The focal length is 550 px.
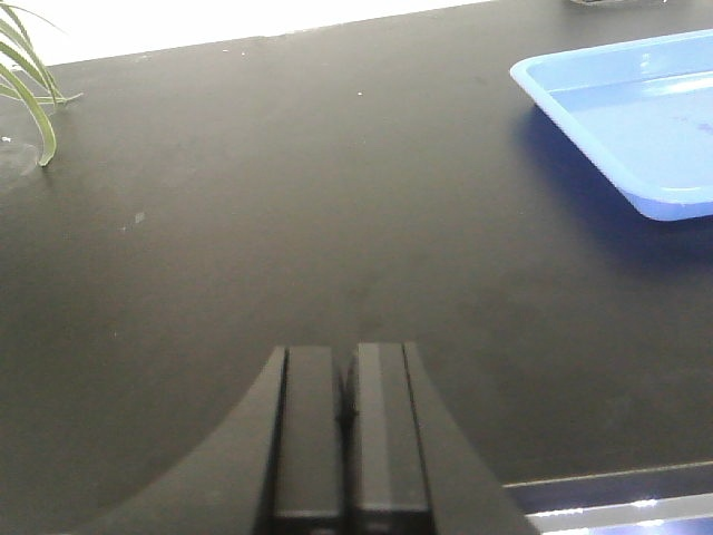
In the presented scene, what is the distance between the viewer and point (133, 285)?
35.6cm

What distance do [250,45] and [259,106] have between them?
0.730ft

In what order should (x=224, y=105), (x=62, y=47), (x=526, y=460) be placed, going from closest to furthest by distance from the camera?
(x=526, y=460) → (x=224, y=105) → (x=62, y=47)

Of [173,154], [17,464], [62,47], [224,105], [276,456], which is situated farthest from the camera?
[62,47]

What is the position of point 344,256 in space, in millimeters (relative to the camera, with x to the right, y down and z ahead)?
(-2, 8, 352)

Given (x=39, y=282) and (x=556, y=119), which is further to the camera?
(x=556, y=119)

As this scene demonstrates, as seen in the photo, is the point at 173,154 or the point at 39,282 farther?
the point at 173,154

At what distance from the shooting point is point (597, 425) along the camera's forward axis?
23.5 centimetres

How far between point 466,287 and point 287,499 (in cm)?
25.0

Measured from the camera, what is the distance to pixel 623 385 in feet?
0.818

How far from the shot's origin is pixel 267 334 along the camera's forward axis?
0.996ft

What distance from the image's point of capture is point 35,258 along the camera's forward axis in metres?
0.398

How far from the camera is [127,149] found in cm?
53.2

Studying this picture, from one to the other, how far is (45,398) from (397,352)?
253 mm

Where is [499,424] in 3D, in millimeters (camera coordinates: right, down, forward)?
(66, 78, 241)

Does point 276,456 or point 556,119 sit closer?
point 276,456

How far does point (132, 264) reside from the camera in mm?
376

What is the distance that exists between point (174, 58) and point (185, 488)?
2.506 feet

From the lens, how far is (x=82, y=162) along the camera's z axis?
521 mm

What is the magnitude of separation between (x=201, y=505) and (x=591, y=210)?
342 millimetres

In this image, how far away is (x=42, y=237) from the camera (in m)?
0.421

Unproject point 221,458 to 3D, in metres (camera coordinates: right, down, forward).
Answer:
(-0.018, 0.030, 0.077)

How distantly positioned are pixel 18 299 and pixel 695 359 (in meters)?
0.390
